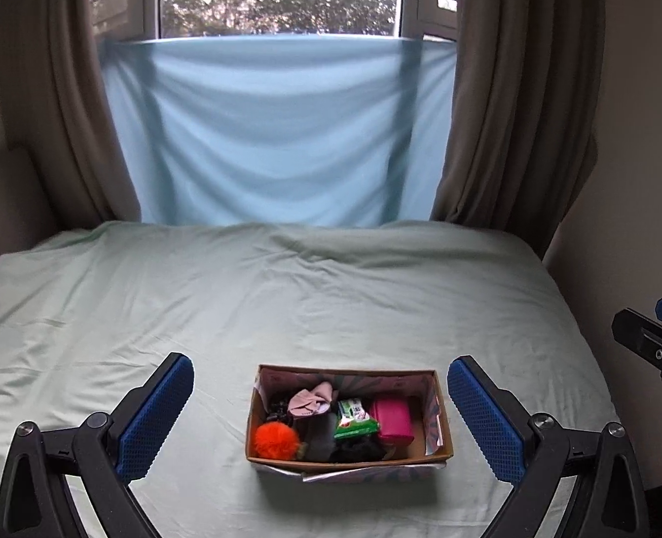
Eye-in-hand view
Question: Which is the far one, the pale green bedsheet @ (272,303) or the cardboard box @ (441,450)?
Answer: Looks like the pale green bedsheet.

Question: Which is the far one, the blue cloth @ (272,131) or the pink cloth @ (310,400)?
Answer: Looks like the blue cloth.

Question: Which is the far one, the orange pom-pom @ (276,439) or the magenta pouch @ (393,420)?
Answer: Looks like the magenta pouch.

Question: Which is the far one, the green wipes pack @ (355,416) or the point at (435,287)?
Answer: Looks like the point at (435,287).

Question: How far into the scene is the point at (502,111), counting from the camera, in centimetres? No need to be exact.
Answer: Estimated at 68 centimetres.

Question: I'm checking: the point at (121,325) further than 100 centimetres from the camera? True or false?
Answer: False.

